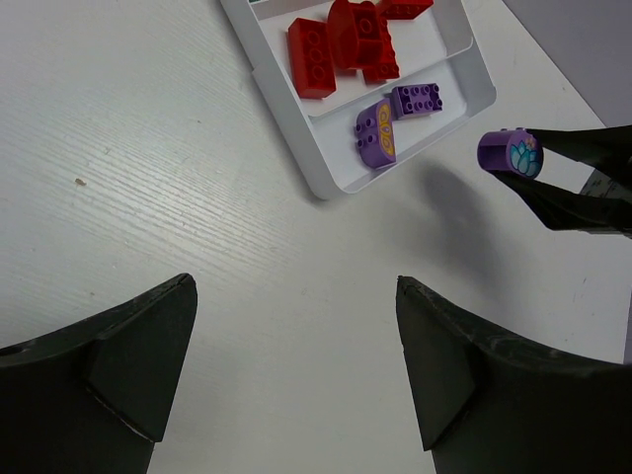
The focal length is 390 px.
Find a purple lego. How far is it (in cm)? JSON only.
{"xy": [373, 125], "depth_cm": 37.0}
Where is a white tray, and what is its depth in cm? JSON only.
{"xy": [435, 46], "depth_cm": 46.2}
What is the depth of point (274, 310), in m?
0.342
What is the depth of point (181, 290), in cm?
13.2
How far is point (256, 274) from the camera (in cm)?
33.6
